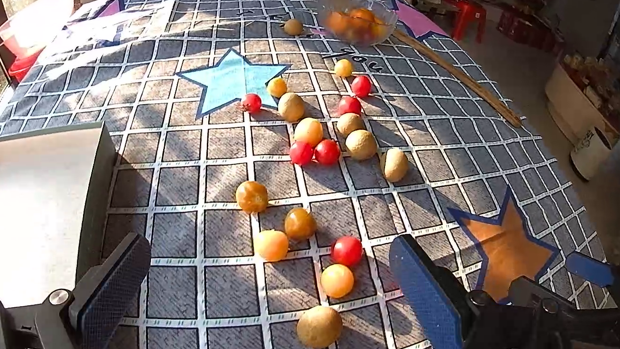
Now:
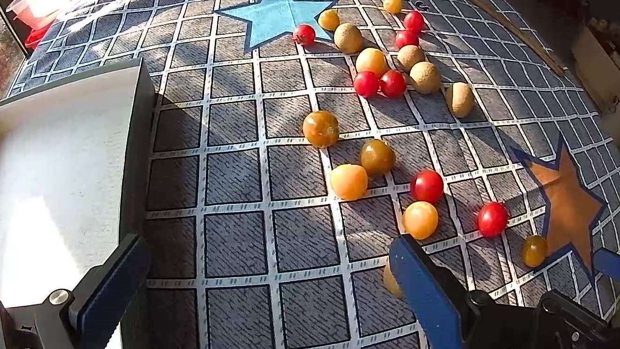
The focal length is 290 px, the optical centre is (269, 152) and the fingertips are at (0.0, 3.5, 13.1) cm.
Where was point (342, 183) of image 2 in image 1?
[265, 247]
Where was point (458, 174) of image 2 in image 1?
[384, 237]
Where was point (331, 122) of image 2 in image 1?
[260, 191]
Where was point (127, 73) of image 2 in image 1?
[90, 134]
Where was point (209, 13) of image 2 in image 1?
[171, 75]
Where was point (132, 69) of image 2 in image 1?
[94, 131]
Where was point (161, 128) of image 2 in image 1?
[117, 186]
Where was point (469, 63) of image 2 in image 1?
[414, 125]
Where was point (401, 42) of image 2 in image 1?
[343, 109]
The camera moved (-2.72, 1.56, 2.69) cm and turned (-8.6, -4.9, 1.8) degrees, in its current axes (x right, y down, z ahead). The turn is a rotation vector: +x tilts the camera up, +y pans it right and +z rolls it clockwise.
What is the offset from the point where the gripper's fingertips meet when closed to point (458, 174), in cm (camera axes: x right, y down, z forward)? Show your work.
In image 1: (384, 237)
Lens distortion: too large to triangulate
Depth by eye ~ 17.0 cm
Right of the camera ~ 13.2 cm
Down from the camera ~ 1.6 cm
Offset = (right, down, depth) - fingertips = (13.2, 1.6, 17.0) - (0.0, 3.5, 13.1) = (13.2, -1.9, 3.9) cm
Would closing now pinch that exact spot? no
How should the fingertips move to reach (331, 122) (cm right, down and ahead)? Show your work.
In image 1: (260, 191)
Lens distortion: small
Without the rotation = (260, 191) rotated by (8.6, 4.9, -1.8) degrees = (285, 147)
Disparity in x = 285 - 331 = -46 px
Pixels from centre = 285 - 269 = 16 px
Depth = (focal length * move right - pixels from centre * move ahead) / disparity = (290 * (-2.72) - 16 * 2.69) / (-46) = (-788.8 - 43.04) / (-46) = -831.84 / (-46) = 18.1 cm
Right of the camera = (x - centre x) * depth / focal length = (331 - 269) * 18.1 / 290 = 3.9 cm
Down from the camera = (y - centre y) * depth / focal length = (122 - 152) * 18.1 / 290 = -1.9 cm
Offset = (right, down, depth) - fingertips = (3.9, -1.9, 18.1) - (0.0, 3.5, 13.1) = (3.9, -5.4, 5.0) cm
Would closing now pinch that exact spot? no
